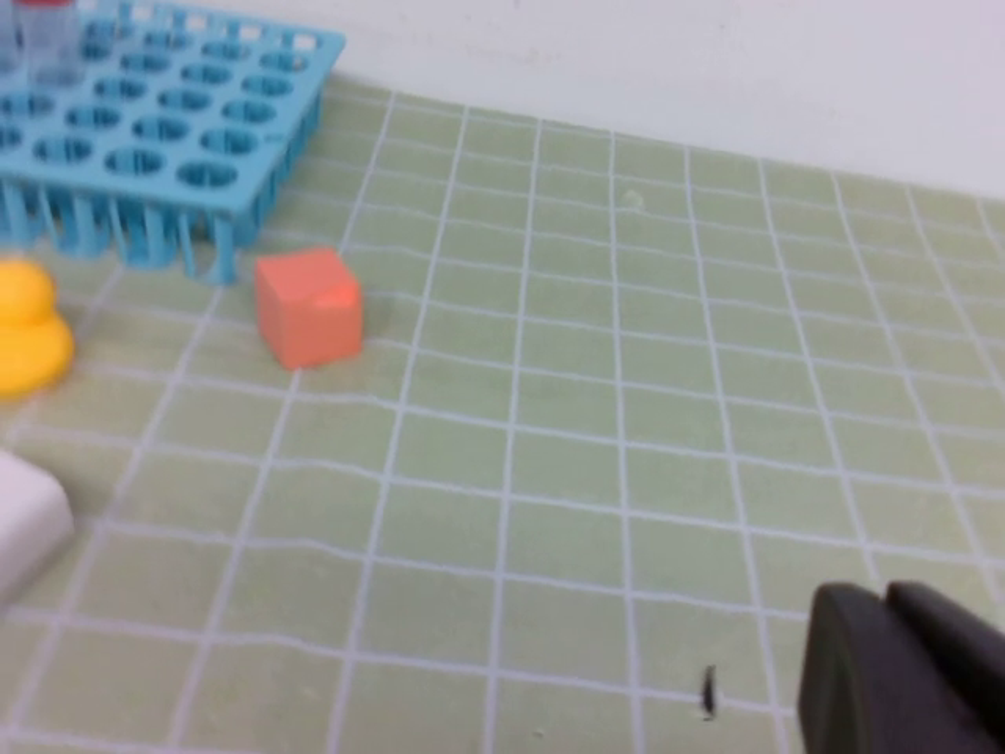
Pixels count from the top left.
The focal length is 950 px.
To grasp the orange cube at pixel (308, 294), what opening width is needed?
Answer:
The true width of the orange cube at pixel (308, 294) is 4.7 cm.
Looking at this photo, is the orange cube at pixel (308, 294) or the white cube at pixel (36, 519) farther from where the picture was taken?
Answer:
Depth comparison of the orange cube at pixel (308, 294) and the white cube at pixel (36, 519): the farther is the orange cube.
what is distance of the test tube at pixel (60, 51) to the camera
Answer:
The depth of the test tube at pixel (60, 51) is 46.8 cm.
